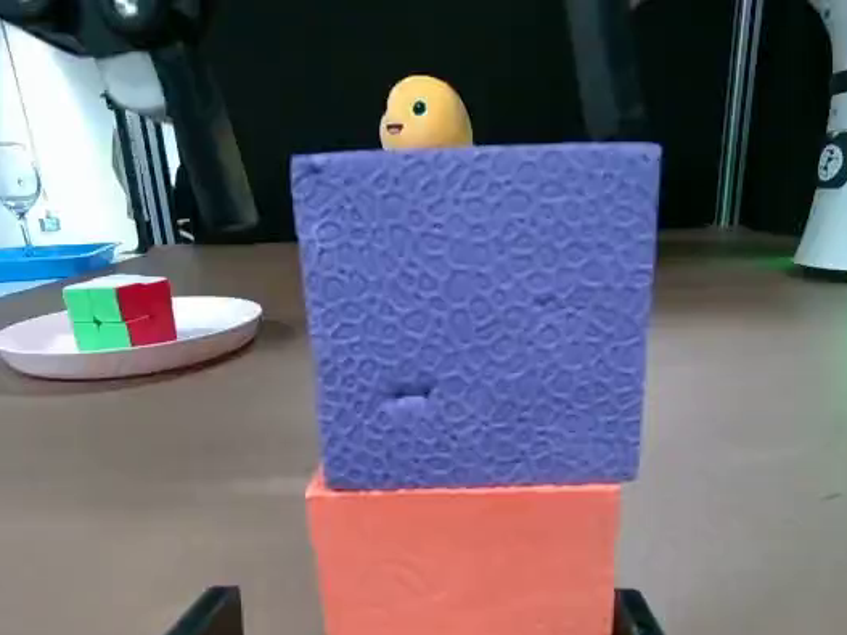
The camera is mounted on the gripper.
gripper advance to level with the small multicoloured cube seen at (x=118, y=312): 10.9in
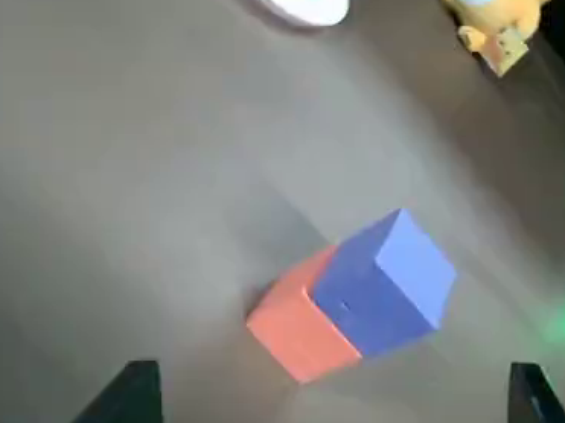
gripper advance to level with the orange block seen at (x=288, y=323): 8.9in
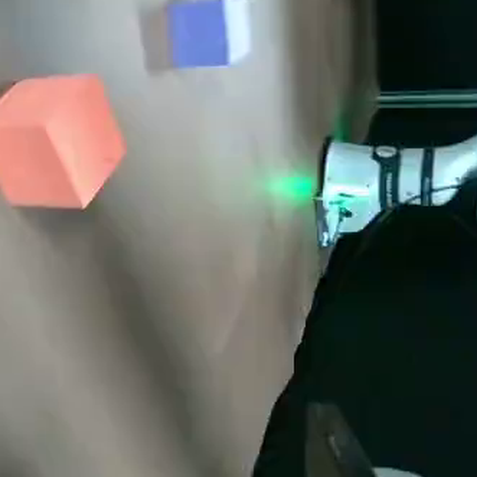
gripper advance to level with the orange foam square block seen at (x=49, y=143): 6.6in
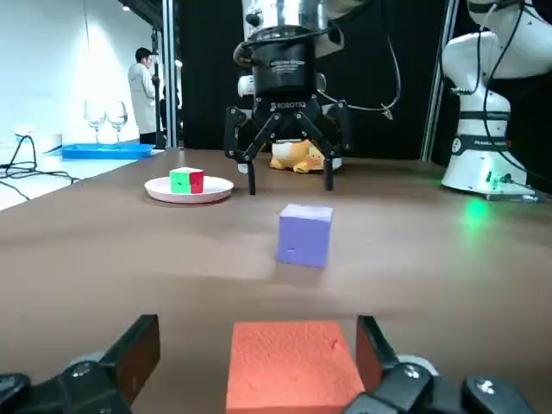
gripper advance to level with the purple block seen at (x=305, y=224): 9.5in
